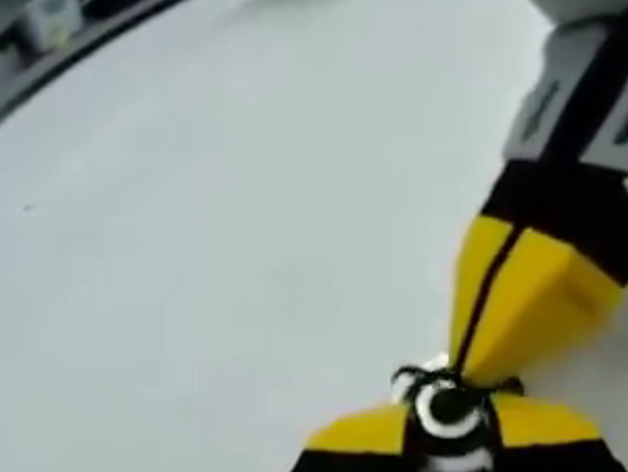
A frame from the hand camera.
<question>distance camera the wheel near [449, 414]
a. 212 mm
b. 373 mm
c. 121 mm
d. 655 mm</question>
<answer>c.</answer>
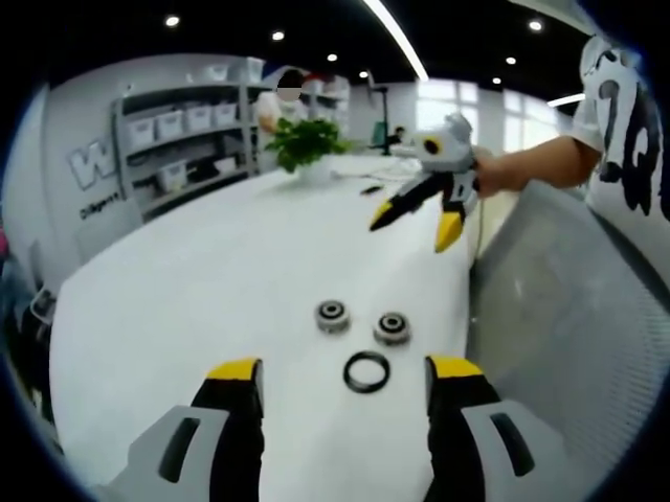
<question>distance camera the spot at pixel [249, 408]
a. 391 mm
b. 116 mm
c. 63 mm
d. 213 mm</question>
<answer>c.</answer>
